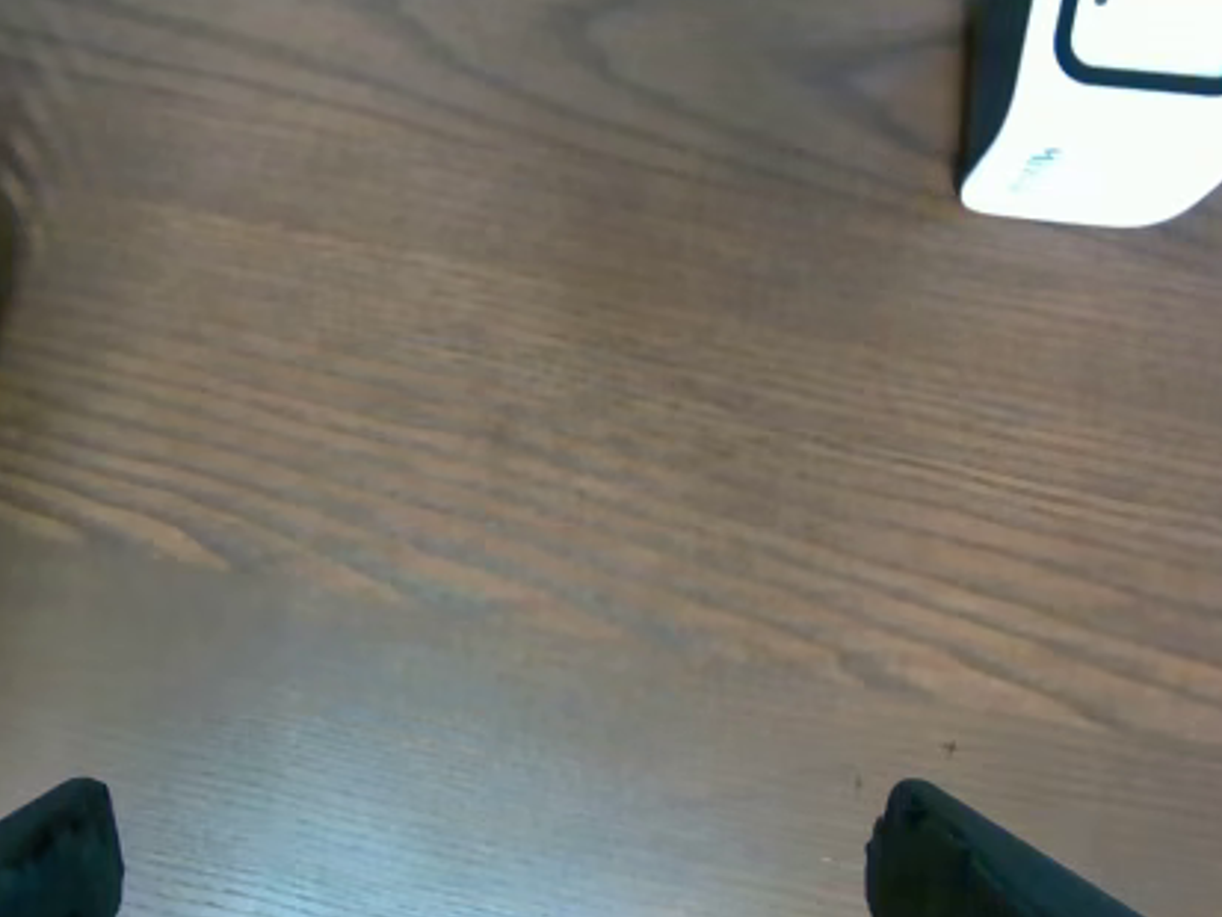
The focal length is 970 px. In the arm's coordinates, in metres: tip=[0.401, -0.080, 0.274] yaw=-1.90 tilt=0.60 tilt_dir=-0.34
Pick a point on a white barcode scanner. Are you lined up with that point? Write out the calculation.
White barcode scanner: pixel (1131, 45)
Going straight down, the gripper lands at: (485, 678)
Gap right in the image ≈ 0.222 m
Gap up in the image ≈ 0.220 m
Image right, in the arm's axes = (cos(yaw), sin(yaw)) = (cos(-1.90), sin(-1.90)) = (-0.323, -0.946)
Image up, in the arm's axes = (-sin(yaw), cos(yaw)) = (0.946, -0.323)
Move = gap right × image right + gap up × image up = 0.222 × (-0.323, -0.946) + 0.220 × (0.946, -0.323) = (0.136, -0.281) m
Goal = tip + move = (0.401, -0.080) + (0.136, -0.281) = (0.537, -0.361) m
Length of the move = √(0.136² + (-0.281)²) = 0.312 m
Lined up (within 0.02 m)? 0.312 ≥ 0.02, so no
